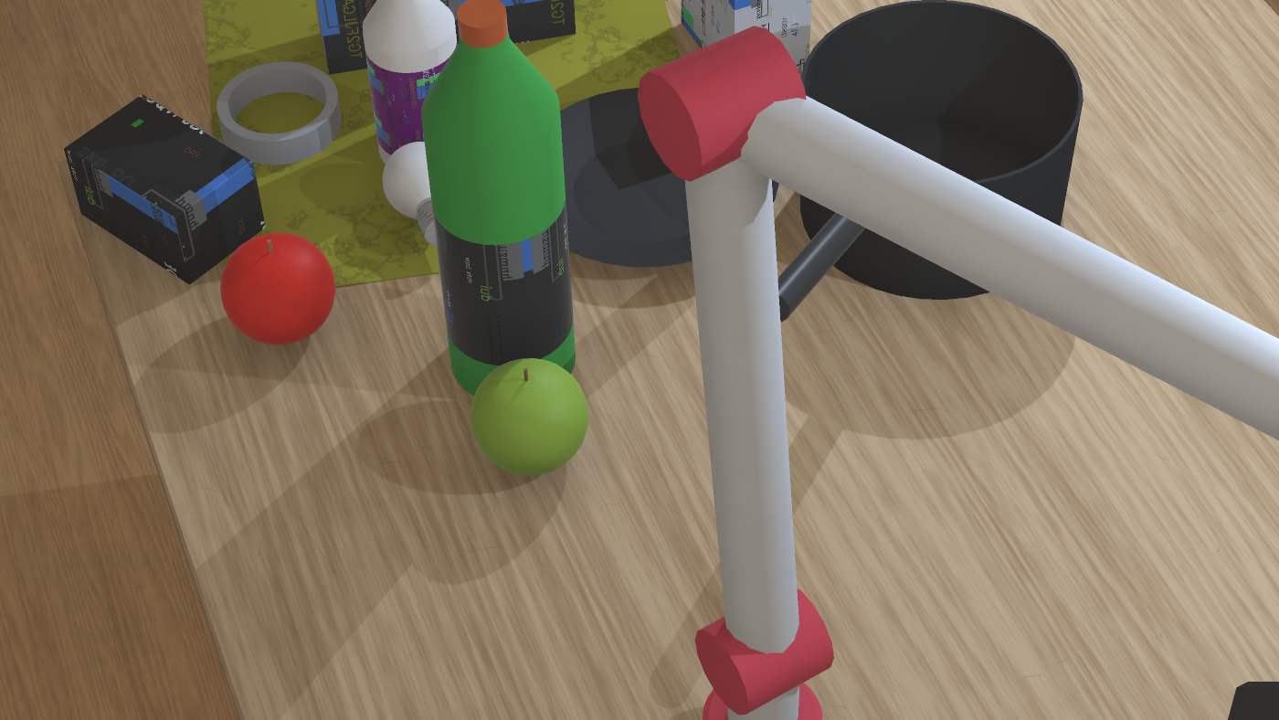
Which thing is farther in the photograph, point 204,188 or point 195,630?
point 195,630

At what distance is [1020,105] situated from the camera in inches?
71.18

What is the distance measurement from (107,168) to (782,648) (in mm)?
668

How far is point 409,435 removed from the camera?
5.429ft

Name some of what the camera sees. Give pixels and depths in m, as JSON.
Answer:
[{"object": "pot", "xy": [946, 111], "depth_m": 1.850}, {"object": "bottle", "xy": [498, 202], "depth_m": 1.530}]

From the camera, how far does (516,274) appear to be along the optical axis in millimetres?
1580

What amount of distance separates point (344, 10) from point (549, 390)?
44.2 centimetres

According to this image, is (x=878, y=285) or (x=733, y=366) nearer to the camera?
(x=733, y=366)

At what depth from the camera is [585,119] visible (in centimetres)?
184.7

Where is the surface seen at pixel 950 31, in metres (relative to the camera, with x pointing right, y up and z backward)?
(0.231, 0.244, -1.795)

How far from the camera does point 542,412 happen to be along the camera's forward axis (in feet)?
5.18

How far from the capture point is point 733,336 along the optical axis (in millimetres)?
1215

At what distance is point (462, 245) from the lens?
1566mm

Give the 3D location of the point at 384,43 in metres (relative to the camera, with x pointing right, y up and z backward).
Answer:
(-0.185, 0.229, -1.745)

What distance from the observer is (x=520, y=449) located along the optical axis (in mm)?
1582

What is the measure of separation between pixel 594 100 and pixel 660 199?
0.11 m

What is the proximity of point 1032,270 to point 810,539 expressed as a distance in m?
0.49
